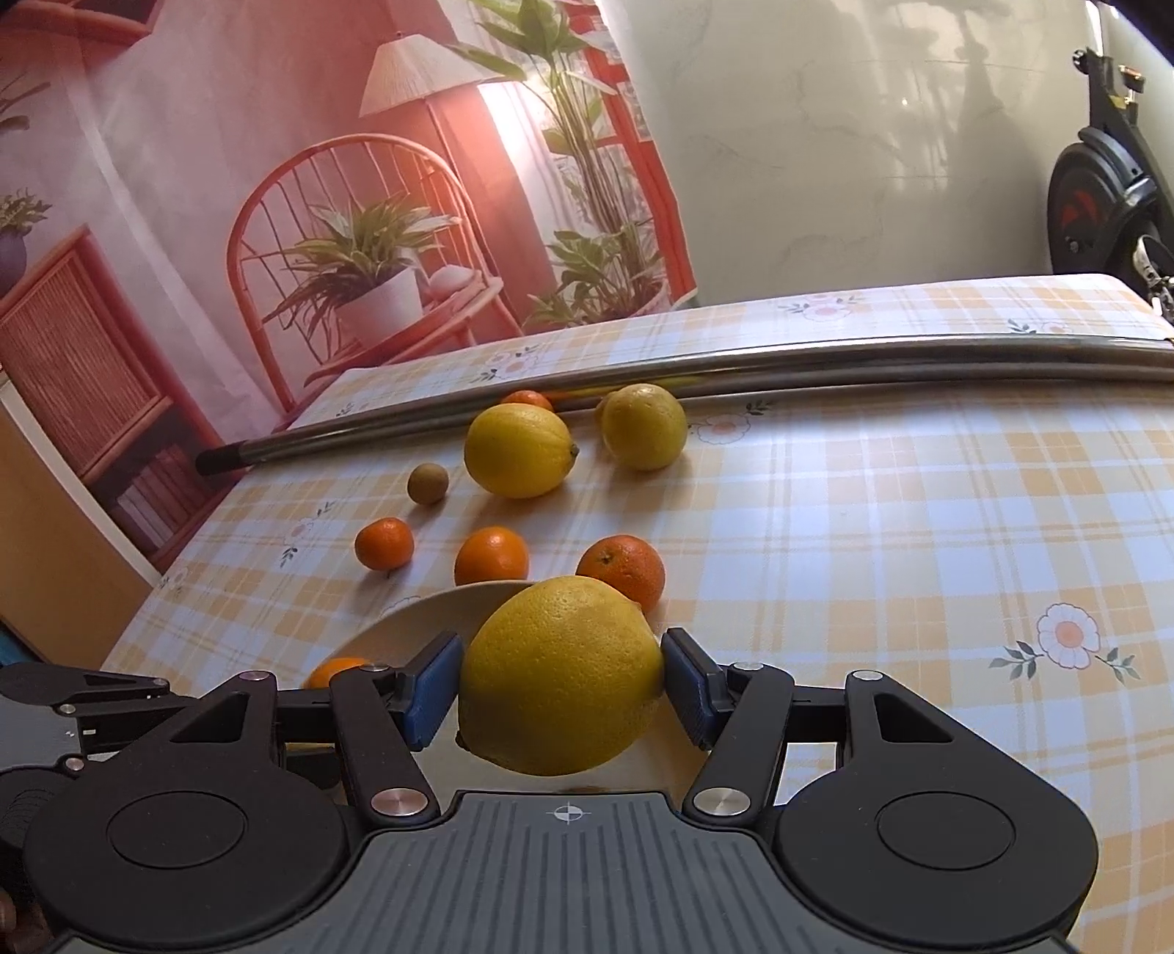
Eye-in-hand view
Would the large yellow lemon at (x=564, y=671) have to shift left in the image to move horizontally toward the long steel tube at (x=919, y=359)?
Answer: no
Of the long steel tube at (x=919, y=359) and the large yellow lemon at (x=564, y=671), is the large yellow lemon at (x=564, y=671) the one that isn't nearer the camera?
Answer: no
Were this image turned on its side clockwise, would the long steel tube at (x=919, y=359) be shown below or above the large yellow lemon at (x=564, y=671)?
Answer: below
